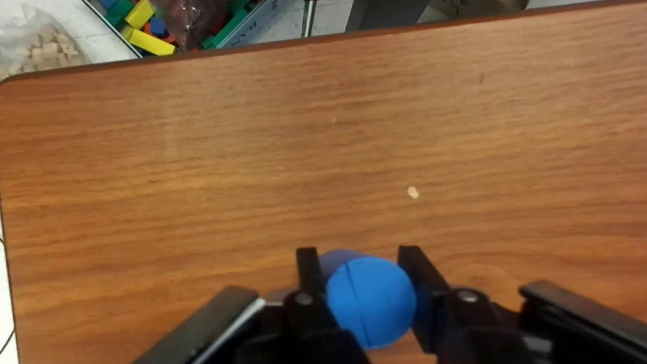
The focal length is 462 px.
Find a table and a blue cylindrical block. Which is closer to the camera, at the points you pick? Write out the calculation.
Table: pixel (199, 157), depth ≈ 22.0 cm
Blue cylindrical block: pixel (371, 302), depth ≈ 14.3 cm
Comparison: 14.3 < 22.0
Closer to the camera: blue cylindrical block
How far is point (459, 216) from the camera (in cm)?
21.9
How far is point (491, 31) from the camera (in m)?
0.214
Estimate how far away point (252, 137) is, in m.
0.219
